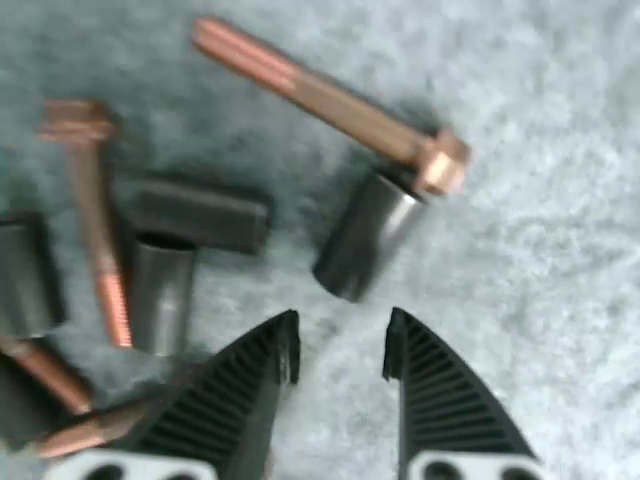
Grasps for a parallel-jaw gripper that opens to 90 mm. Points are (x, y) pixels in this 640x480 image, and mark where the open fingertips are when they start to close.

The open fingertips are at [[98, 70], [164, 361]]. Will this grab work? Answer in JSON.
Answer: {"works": true}

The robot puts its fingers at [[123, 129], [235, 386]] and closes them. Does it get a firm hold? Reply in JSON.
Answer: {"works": false, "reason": "finger_hits_object"}

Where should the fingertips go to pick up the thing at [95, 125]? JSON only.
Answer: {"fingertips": [[145, 67], [176, 369]]}

